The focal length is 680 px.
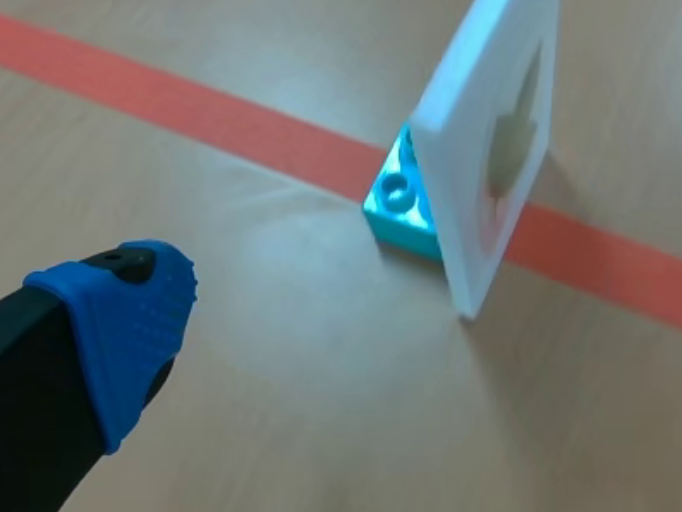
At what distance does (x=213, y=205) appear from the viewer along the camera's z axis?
0.677ft

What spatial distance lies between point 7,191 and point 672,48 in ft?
0.701

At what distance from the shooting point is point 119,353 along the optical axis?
96mm

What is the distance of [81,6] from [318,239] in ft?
0.436

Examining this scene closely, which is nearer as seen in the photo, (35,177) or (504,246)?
(504,246)

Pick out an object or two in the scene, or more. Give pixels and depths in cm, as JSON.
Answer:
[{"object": "small teal stand", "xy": [402, 200], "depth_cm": 17.6}]

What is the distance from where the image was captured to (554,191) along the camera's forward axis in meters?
0.188

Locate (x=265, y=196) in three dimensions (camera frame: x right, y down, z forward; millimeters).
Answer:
(-22, -18, 204)

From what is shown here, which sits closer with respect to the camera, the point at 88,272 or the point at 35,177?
the point at 88,272

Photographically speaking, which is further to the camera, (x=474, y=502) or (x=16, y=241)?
(x=16, y=241)

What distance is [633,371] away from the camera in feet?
0.545

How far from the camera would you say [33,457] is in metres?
0.086

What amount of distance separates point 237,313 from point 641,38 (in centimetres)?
14.9

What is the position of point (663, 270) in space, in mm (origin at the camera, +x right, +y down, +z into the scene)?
(86, 4, 174)

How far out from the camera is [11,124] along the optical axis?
23.2cm

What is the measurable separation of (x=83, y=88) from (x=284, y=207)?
0.286 feet

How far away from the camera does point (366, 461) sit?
0.170m

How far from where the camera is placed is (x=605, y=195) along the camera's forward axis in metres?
0.186
